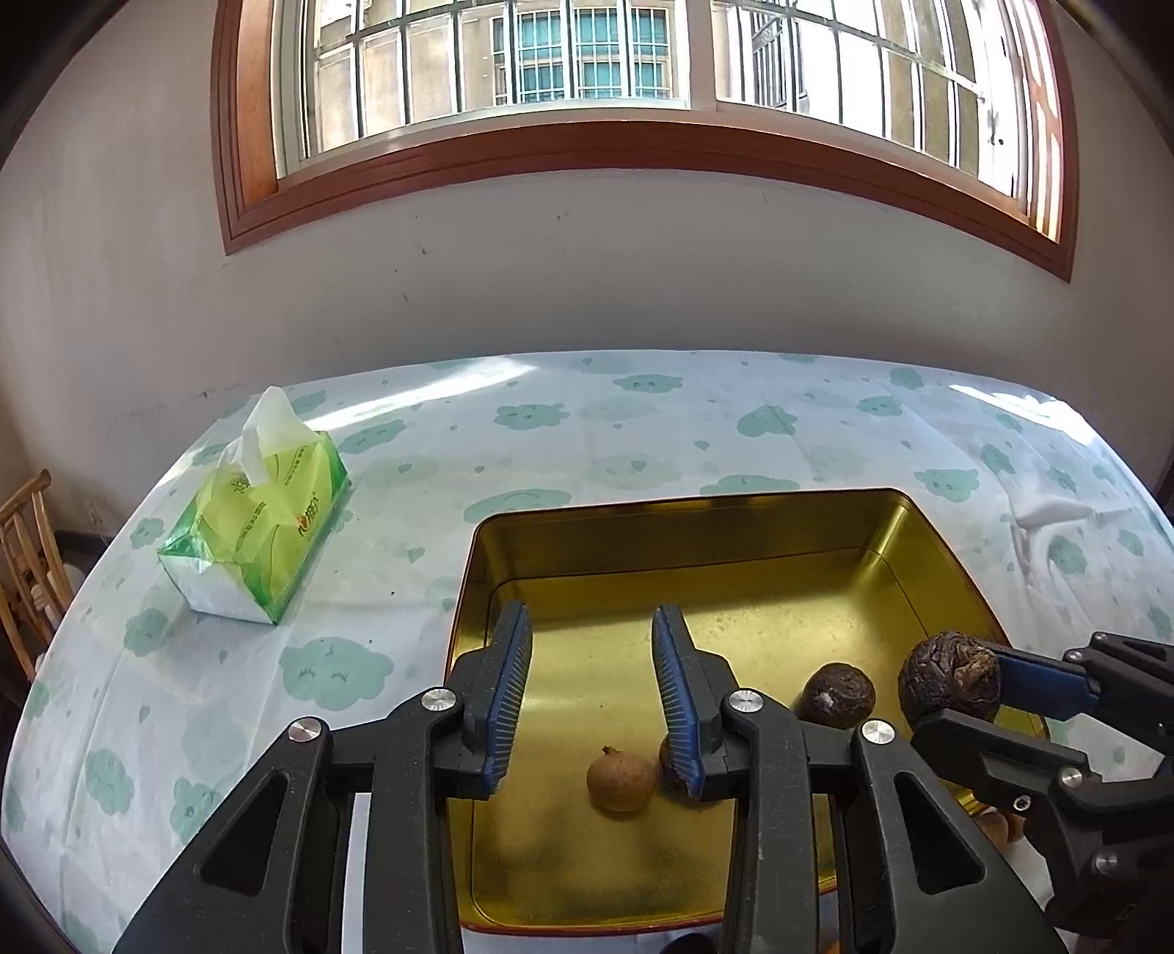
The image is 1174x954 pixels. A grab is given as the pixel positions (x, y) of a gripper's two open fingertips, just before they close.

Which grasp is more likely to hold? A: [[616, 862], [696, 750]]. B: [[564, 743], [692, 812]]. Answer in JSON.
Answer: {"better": "B", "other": "slips"}

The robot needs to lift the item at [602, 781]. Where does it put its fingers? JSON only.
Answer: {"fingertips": [[559, 781], [679, 790]]}

